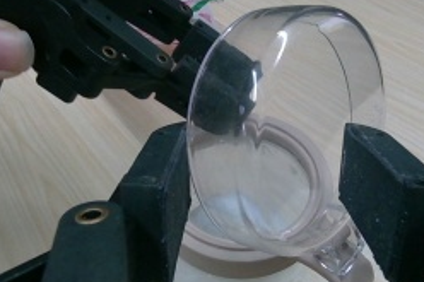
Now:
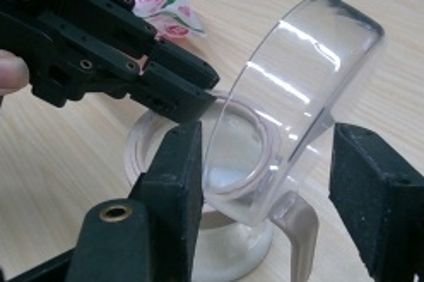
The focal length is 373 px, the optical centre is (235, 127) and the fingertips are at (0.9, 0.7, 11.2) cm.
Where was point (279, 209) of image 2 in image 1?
[335, 262]
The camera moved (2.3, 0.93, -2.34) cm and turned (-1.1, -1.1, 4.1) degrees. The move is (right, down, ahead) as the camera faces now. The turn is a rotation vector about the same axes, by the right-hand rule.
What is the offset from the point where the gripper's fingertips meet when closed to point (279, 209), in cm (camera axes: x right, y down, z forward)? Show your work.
In image 1: (335, 262)
Lens distortion: small
Corrected for the turn = (335, 262) rotated by (1.1, 1.1, -4.1) degrees = (351, 247)
Disparity in x = 351 − 279 = 72 px
Pixels from centre = 351 − 235 = 116 px
Depth = (focal length × move right − pixels from centre × move ahead) ÷ disparity = (373 × 2.3 − 116 × (-2.34)) ÷ 72 = (857.9 − (-271.44)) ÷ 72 = 1129.34 ÷ 72 = 15.7 cm
Right of the camera = (x − centre x) × depth ÷ focal length = (279 − 235) × 15.7 ÷ 373 = 1.9 cm
Down from the camera = (y − centre y) × depth ÷ focal length = (209 − 127) × 15.7 ÷ 373 = 3.5 cm
From the fingertips = (right, down, depth) − fingertips = (1.9, 3.5, 15.7) − (0.9, 0.7, 11.2) = (1.0, 2.8, 4.5) cm
If I closed now, would that point be between the fingertips? no
